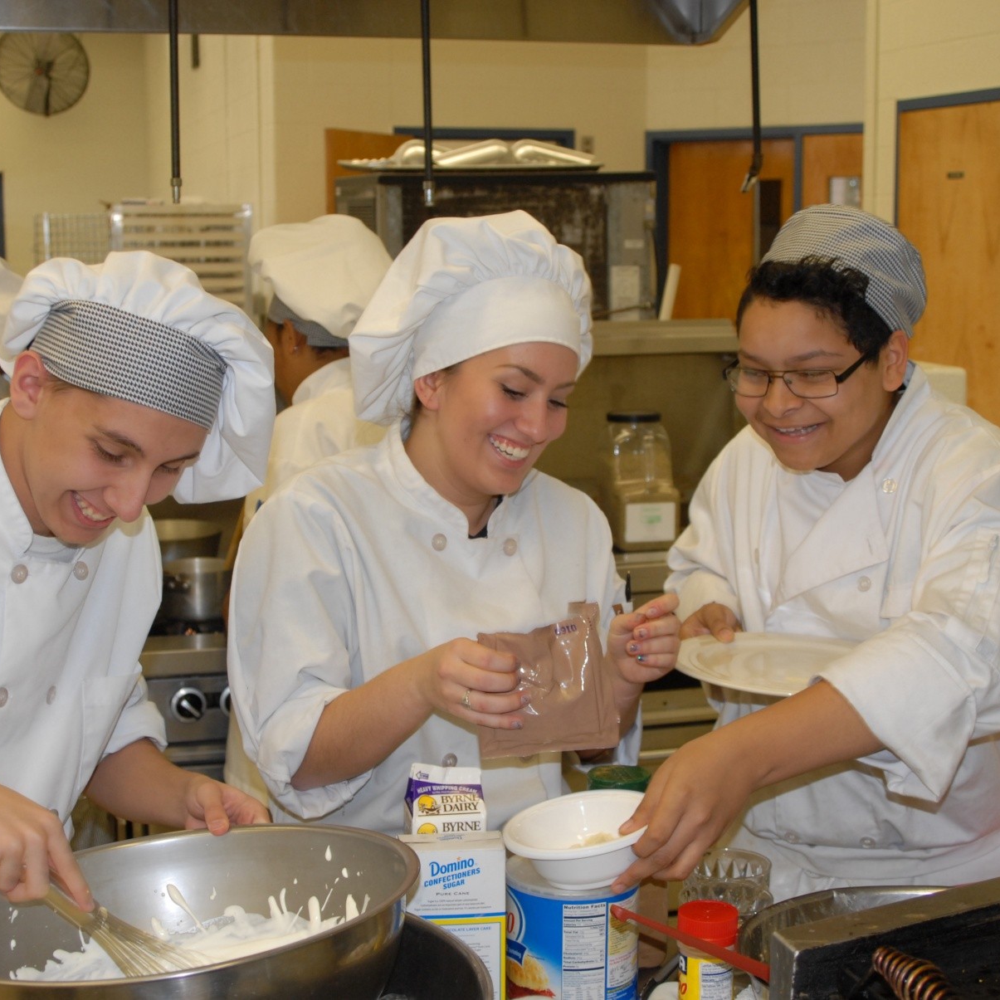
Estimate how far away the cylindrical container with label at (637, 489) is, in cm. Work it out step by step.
Opposite edges: (642, 411), (641, 550)
Real size ≈ 34.7 cm
Size in pixels = √((642 − 641)² + (550 − 411)²) = 139 px
Focal length ≈ 1300 px
Depth = focal length × real size ÷ size in pixels = 1300 × 34.7 ÷ 139 = 324.5 cm
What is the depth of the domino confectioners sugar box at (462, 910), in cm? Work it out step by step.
Opposite edges: (487, 831), (495, 999)
Real size ≈ 16.2 cm
Size in pixels = √((495 − 487)² + (999 − 831)²) = 168 px
Depth = focal length × real size ÷ size in pixels = 1300 × 16.2 ÷ 168 = 125.4 cm
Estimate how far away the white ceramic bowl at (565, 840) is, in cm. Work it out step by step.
Opposite edges: (502, 831), (643, 831)
Real size ≈ 14.2 cm
Size in pixels = 643 − 502 = 141 px
Depth = focal length × real size ÷ size in pixels = 1300 × 14.2 ÷ 141 = 130.9 cm
